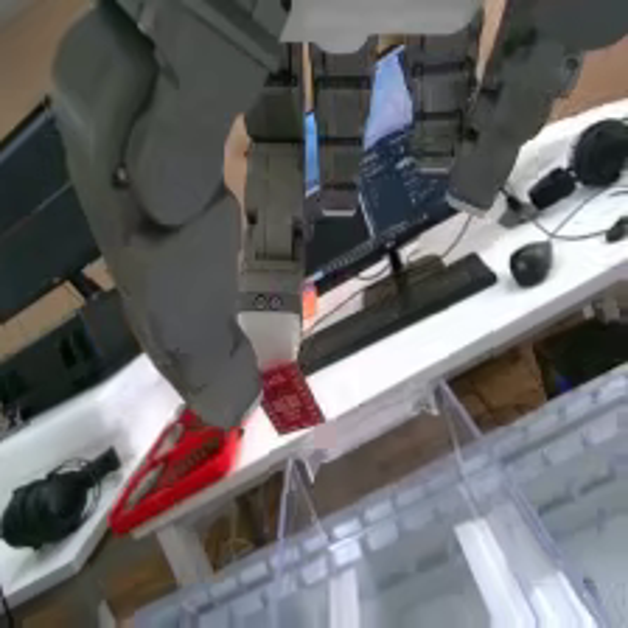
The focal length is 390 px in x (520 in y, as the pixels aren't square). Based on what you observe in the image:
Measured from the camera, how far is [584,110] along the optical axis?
235.5 centimetres

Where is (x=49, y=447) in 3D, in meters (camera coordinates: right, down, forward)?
(-0.615, 0.232, 0.871)

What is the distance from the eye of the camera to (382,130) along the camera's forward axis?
89.4 centimetres

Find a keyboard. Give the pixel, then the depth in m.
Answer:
(419, 306), 0.726 m

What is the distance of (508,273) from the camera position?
700 mm

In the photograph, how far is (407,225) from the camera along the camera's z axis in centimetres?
90.1

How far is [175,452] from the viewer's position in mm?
705

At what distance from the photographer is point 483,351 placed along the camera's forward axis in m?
0.560

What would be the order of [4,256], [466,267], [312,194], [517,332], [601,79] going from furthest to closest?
[601,79]
[4,256]
[312,194]
[466,267]
[517,332]

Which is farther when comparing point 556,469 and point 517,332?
point 517,332

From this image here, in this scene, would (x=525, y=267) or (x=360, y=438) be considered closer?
(x=360, y=438)

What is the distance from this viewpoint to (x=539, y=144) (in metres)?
0.903

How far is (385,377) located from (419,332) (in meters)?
0.119

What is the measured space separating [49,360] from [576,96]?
2.869m

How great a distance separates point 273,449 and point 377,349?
24.4 centimetres

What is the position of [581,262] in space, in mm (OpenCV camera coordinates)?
(411, -60, 593)

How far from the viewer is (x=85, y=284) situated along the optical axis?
3.714ft

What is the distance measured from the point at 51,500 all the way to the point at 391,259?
0.811 meters

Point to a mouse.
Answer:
(531, 262)

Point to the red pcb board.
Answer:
(292, 399)

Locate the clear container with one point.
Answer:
(382, 525)
